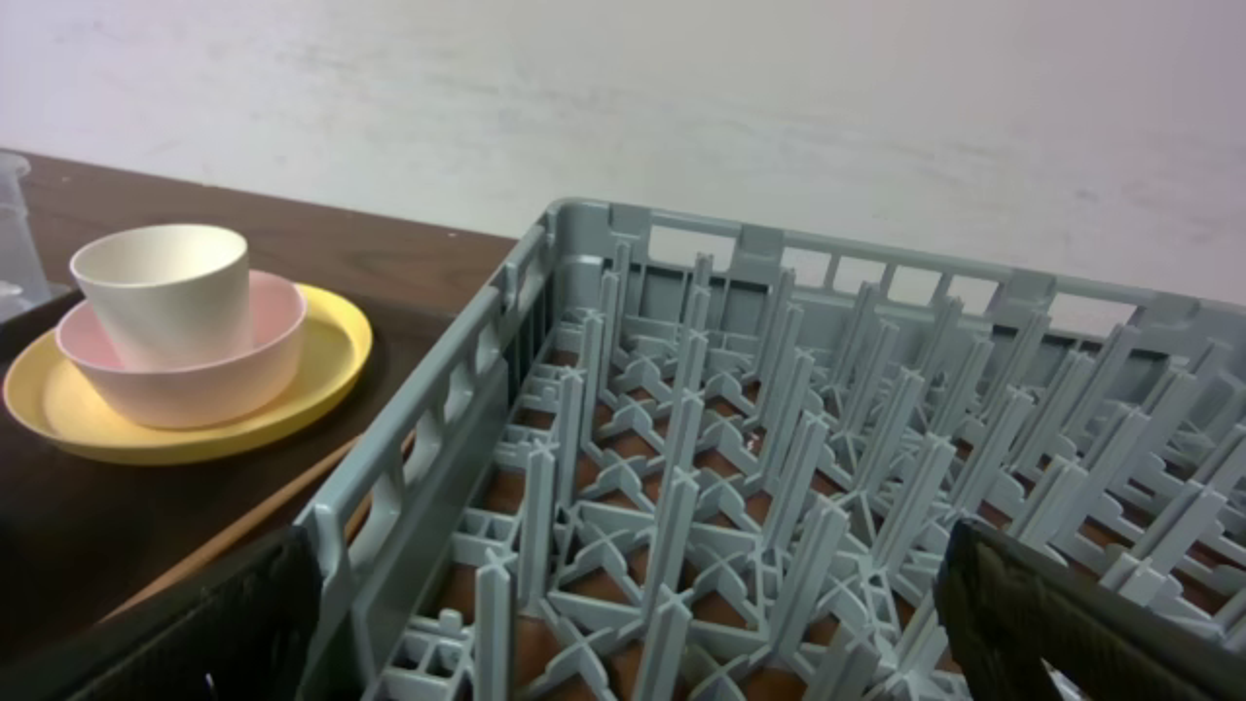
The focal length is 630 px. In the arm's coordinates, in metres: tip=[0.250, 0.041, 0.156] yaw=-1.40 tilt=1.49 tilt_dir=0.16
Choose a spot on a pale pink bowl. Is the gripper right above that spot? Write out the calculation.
Pale pink bowl: pixel (191, 400)
Where the gripper would land: below the image
Gap right in the image ≈ -0.211 m
Gap up in the image ≈ 0.202 m
Image right, in the arm's axes = (cos(yaw), sin(yaw)) = (cos(-1.40), sin(-1.40)) = (0.170, -0.985)
Image up, in the arm's axes = (-sin(yaw), cos(yaw)) = (0.985, 0.170)
Move = gap right × image right + gap up × image up = -0.211 × (0.170, -0.985) + 0.202 × (0.985, 0.170) = (0.163, 0.242) m
Target = tip + move = (0.250, 0.041) + (0.163, 0.242) = (0.413, 0.283) m
Length of the move = √(0.163² + 0.242²) = 0.292 m
Lined up (within 0.02 m)? 0.292 ≥ 0.02, so no
